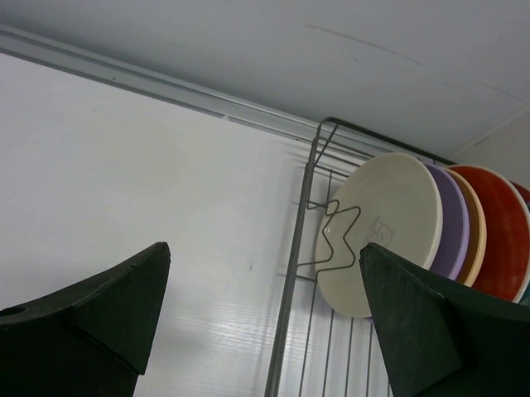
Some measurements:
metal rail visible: YES
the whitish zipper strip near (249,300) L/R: not in this picture
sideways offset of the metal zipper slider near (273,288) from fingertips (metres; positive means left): can't see any metal zipper slider
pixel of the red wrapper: red wrapper not visible
